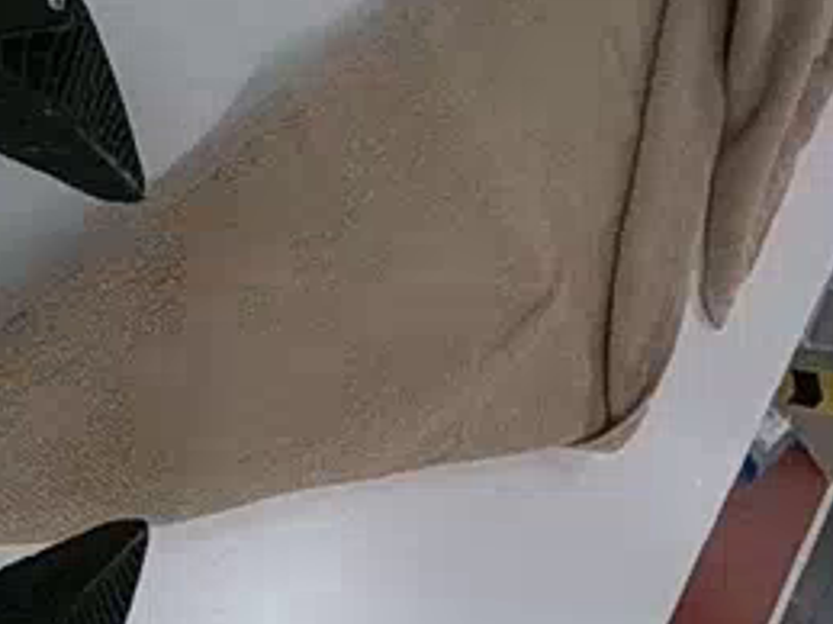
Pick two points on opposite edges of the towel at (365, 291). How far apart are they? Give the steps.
Physical size ≈ 18.8 cm
Edge pixels: (324, 40), (395, 472)
Size in the image = √((395 - 324)² + (472 - 40)²) = 438 px
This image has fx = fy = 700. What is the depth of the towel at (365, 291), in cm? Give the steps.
Distance from the camera = focal length × physical size / size in the image = 700 × 18.8 / 438 = 30.0 cm
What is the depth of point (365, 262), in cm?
30.4
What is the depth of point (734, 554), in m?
2.408
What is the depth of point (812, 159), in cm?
56.4
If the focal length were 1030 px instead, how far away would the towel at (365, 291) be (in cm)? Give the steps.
Distance from the camera = focal length × physical size / size in the image = 1030 × 18.8 / 438 = 44.2 cm
